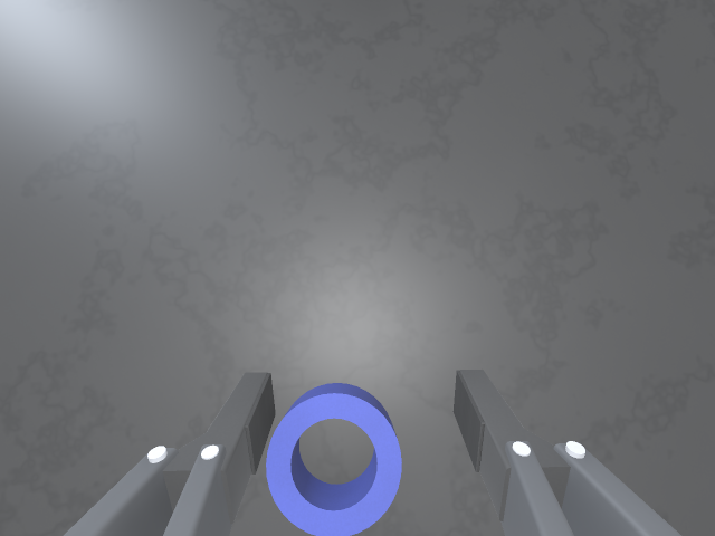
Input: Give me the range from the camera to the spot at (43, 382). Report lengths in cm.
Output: About 14.6 centimetres.
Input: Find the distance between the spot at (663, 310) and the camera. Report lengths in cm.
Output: About 15.2 centimetres.
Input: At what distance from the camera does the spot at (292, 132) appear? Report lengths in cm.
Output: About 16.2 centimetres.
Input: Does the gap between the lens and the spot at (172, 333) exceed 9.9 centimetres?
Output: Yes.
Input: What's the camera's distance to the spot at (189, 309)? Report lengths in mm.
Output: About 150 millimetres.
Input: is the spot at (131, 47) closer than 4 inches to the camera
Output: No.
